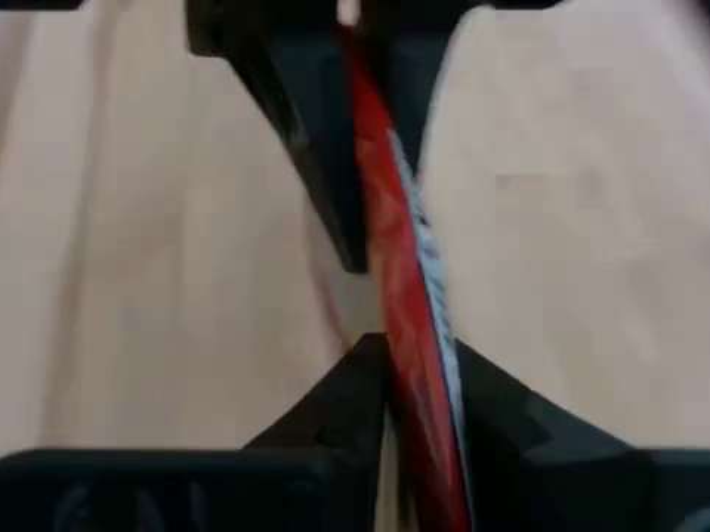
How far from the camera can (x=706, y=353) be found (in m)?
0.258

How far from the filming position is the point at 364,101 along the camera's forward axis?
0.362 ft

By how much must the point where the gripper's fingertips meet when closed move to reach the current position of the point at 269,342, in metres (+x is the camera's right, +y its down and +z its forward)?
(-0.050, 0.016, 0.114)

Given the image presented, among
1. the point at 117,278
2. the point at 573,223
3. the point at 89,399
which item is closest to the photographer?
the point at 89,399

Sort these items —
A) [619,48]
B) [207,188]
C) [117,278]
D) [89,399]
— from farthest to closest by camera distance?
[619,48], [207,188], [117,278], [89,399]

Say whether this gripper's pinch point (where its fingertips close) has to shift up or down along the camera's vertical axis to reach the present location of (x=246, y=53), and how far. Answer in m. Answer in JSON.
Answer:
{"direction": "up", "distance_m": 0.072}

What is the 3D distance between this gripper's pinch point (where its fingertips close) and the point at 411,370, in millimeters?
27

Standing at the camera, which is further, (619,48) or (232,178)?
(619,48)

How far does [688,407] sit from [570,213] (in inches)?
4.75

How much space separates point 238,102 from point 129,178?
0.080 m

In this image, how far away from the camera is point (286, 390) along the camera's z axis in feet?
0.703

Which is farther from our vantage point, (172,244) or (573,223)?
(573,223)

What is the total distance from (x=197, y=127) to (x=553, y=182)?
21.7 cm

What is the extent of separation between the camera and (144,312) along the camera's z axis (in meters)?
0.221

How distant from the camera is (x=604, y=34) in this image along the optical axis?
1.246 feet

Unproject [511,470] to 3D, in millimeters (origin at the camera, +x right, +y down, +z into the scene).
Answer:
(20, 26, 60)

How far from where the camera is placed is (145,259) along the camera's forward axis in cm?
23.3

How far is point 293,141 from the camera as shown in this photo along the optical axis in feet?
0.384

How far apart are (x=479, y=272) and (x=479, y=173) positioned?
2.70 inches

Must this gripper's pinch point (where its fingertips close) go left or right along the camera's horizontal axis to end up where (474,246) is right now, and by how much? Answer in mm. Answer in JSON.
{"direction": "right", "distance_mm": 56}

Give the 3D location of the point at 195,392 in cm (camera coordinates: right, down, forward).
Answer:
(-6.9, 5.5, 20.8)

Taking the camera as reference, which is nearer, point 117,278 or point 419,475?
point 419,475

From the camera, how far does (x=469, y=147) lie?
30.1cm

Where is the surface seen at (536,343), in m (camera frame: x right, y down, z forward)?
(0.093, 0.040, 0.245)

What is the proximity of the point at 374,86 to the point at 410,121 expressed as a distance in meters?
0.012

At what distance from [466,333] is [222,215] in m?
0.139

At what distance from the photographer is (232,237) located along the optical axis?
0.806 feet
